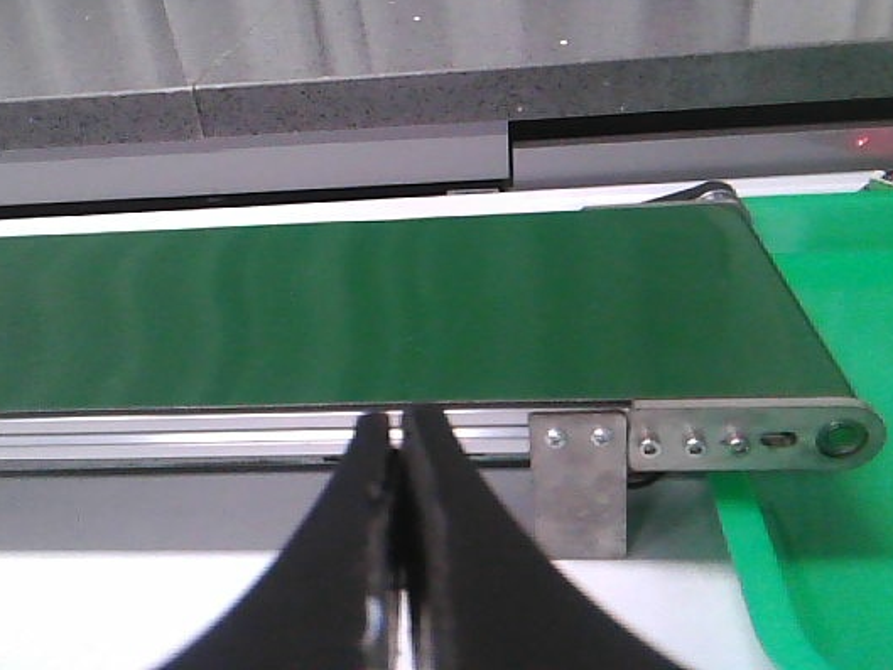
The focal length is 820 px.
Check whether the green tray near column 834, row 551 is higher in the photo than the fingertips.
no
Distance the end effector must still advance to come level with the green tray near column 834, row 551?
14.4 cm
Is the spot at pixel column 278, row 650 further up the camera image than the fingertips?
no
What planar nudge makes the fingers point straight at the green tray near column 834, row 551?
right by 15.8 cm, down by 13.9 cm
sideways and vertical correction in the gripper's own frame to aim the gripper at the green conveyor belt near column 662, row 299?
right by 10.9 cm, down by 7.0 cm
